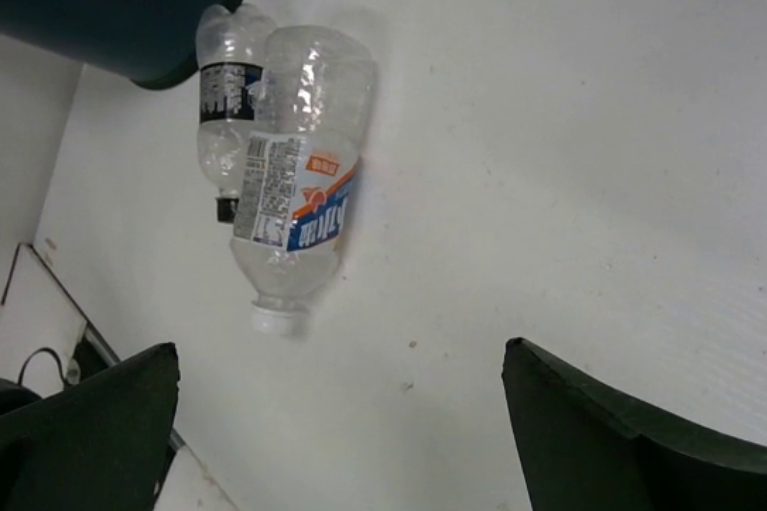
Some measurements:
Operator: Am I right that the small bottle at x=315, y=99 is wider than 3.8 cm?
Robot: Yep.
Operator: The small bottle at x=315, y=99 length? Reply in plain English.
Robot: 19.4 cm.
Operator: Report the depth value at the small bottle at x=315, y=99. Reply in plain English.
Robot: The small bottle at x=315, y=99 sits about 33.9 cm away.
